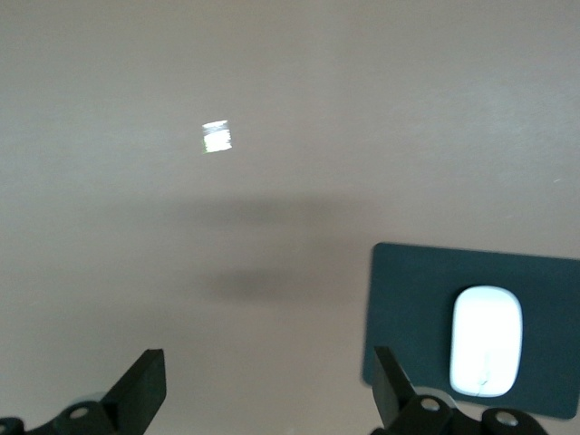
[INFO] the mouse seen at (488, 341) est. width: 6.3 cm
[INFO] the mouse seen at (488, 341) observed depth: 33.8 cm
